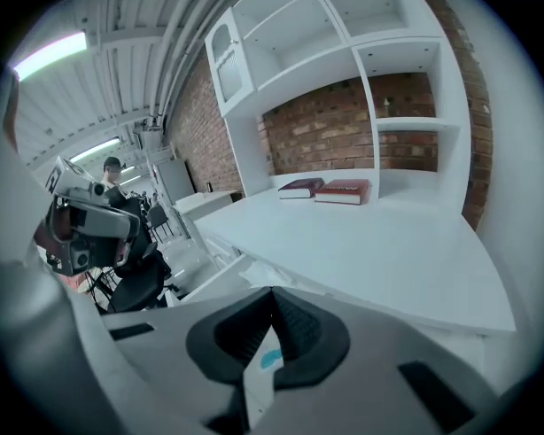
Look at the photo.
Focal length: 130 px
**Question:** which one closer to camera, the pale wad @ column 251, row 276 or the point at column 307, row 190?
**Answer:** the pale wad @ column 251, row 276

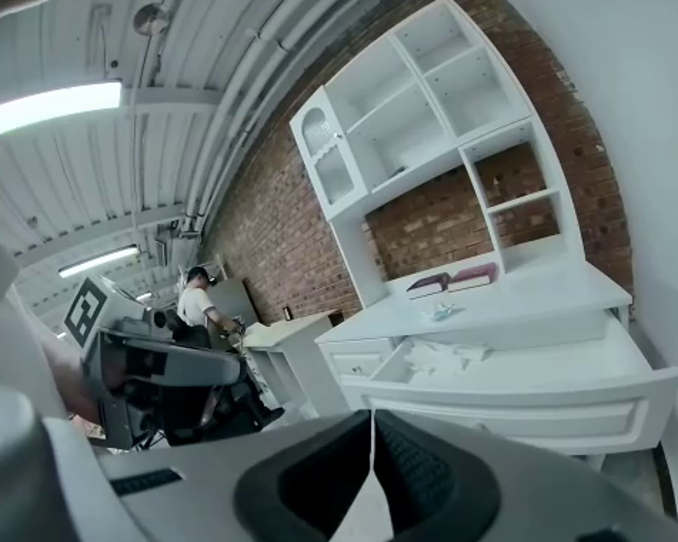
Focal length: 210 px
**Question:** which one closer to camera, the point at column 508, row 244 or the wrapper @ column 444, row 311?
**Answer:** the wrapper @ column 444, row 311

